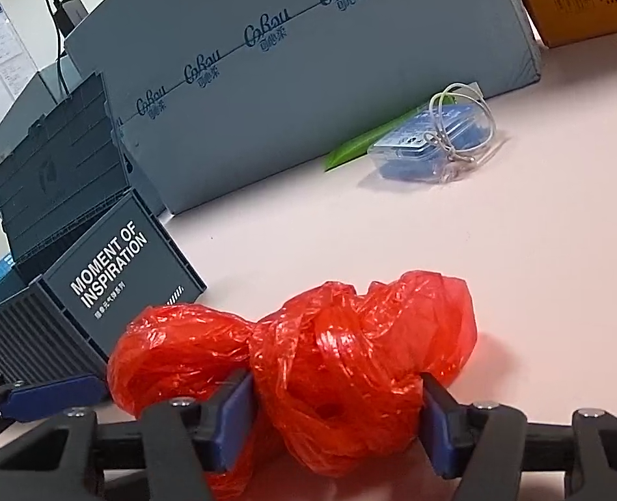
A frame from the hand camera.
Locate a crumpled red plastic bag and estimate the distance from the camera (m).
Answer:
(327, 371), 0.12 meters
Which lies at the greater depth: pixel (8, 40) or pixel (38, 148)?
Answer:
Pixel (8, 40) lies farther out.
